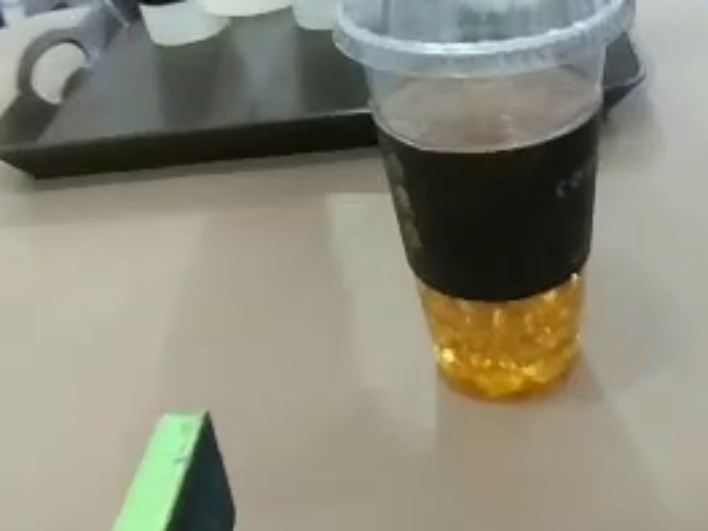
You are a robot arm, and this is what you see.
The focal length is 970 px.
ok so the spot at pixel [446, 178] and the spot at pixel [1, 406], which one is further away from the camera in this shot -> The spot at pixel [1, 406].
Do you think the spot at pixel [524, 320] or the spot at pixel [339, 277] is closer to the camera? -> The spot at pixel [524, 320].
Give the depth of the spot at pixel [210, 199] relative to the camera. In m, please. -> 0.515 m.
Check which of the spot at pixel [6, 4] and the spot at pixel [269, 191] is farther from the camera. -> The spot at pixel [6, 4].
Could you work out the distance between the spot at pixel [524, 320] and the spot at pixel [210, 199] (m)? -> 0.235 m.
